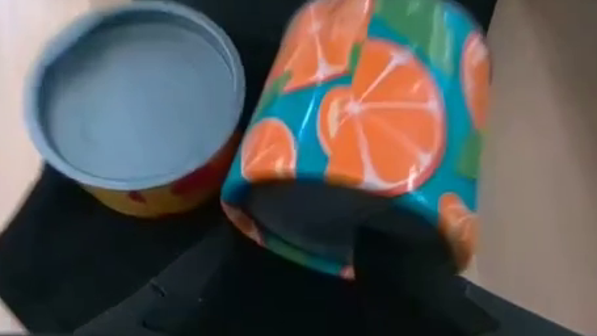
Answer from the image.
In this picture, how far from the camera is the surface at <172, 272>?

~72 millimeters

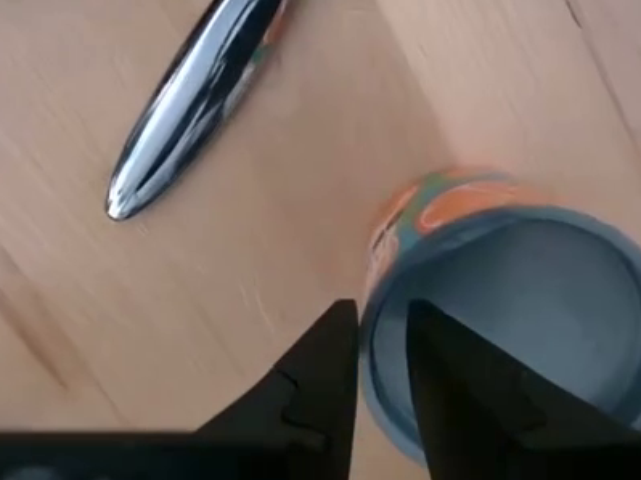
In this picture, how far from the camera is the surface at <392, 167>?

~155 millimeters

